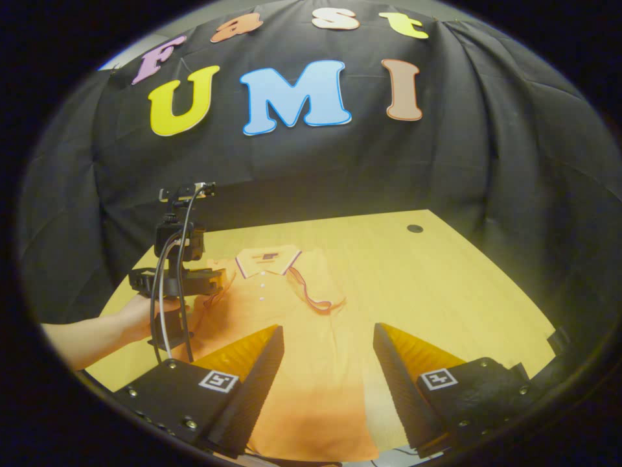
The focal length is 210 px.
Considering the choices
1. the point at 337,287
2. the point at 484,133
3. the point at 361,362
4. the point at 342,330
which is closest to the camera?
the point at 361,362

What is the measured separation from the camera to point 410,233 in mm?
586

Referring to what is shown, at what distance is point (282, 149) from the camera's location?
24.79 inches

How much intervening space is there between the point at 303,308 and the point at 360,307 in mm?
111

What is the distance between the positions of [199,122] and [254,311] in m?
0.721

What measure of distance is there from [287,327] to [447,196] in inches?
30.10

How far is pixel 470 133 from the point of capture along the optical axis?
52.8cm

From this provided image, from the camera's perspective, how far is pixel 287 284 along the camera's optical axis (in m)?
0.443

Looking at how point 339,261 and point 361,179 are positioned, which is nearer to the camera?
point 339,261

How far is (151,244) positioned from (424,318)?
1079 mm

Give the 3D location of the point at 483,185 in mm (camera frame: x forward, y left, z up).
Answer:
(606, -702, 235)

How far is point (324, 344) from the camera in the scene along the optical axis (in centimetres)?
30.1

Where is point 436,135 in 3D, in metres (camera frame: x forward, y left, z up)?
(0.586, -0.457, 0.425)

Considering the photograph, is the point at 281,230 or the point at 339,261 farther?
the point at 281,230

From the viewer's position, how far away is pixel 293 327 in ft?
1.108

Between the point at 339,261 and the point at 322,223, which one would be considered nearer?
the point at 339,261

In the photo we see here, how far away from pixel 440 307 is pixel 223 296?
1.514ft

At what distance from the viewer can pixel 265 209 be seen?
2.352ft

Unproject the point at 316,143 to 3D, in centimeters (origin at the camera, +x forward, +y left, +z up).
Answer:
(62.4, -1.3, 33.6)

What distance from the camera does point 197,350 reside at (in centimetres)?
27.9

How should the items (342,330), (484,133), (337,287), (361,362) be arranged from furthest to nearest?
(484,133), (337,287), (342,330), (361,362)

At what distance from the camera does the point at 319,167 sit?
0.660 m

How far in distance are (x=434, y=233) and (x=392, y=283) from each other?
285mm
